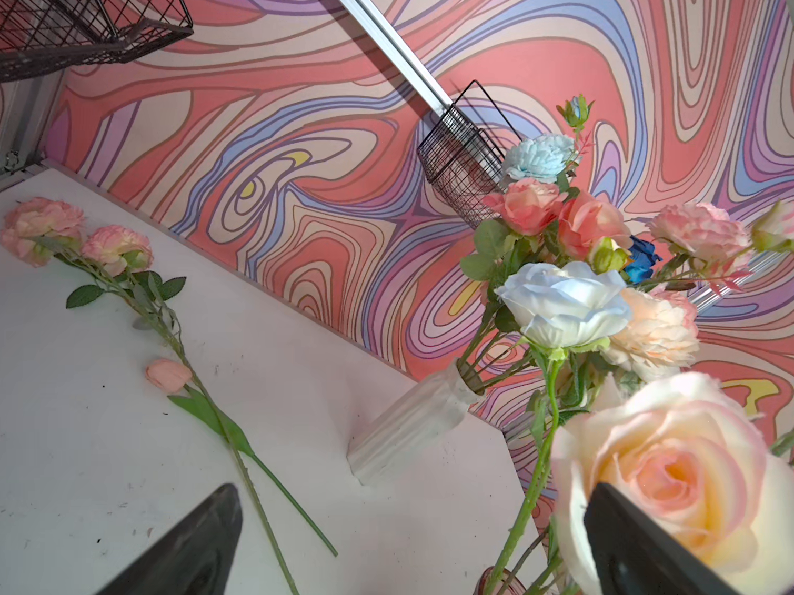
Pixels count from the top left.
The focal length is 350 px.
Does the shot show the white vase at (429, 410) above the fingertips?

Yes

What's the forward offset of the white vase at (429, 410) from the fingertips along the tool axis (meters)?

Roughly 0.32 m

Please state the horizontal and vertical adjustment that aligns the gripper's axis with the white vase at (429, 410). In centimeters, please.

3 cm right; 26 cm down

